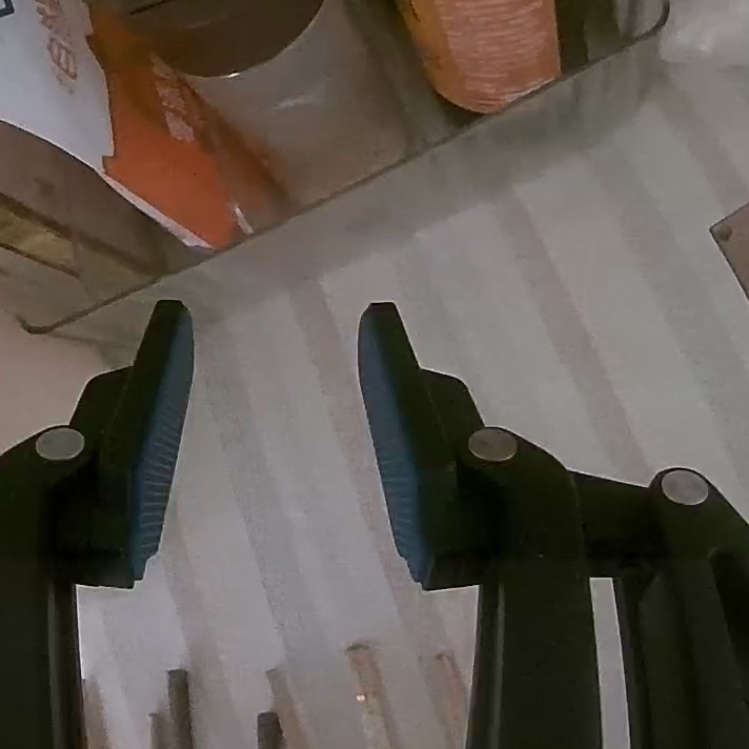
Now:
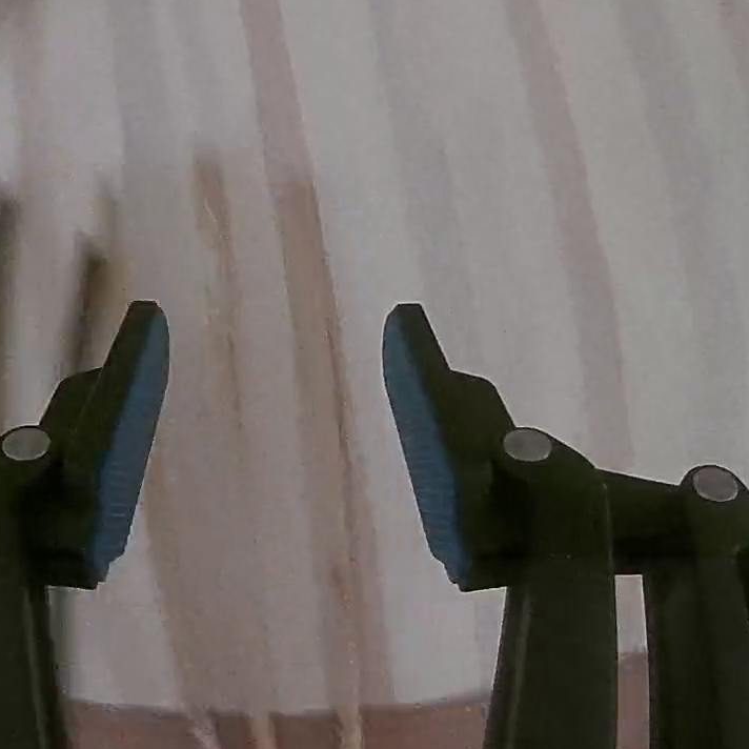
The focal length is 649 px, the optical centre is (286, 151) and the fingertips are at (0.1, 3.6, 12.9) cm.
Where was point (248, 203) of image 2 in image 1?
[401, 679]
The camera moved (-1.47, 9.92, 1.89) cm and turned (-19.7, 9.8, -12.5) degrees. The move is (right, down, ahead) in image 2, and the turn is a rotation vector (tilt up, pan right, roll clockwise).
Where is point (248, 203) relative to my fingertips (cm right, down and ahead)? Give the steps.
Match in image 1: (401, 679)
Lens distortion: too large to triangulate
Depth by eye ≈ 19.9 cm
Right of the camera = (x - centre x) * depth / focal length = (248 - 286) * 19.9 / 649 = -1.2 cm
Down from the camera = (y - centre y) * depth / focal length = (203 - 151) * 19.9 / 649 = 1.6 cm
Offset = (right, down, depth) - fingertips = (-1.2, 1.6, 19.9) - (0.1, 3.6, 12.9) = (-1.3, -2.0, 7.0) cm
Would closing now pinch that exact spot? no
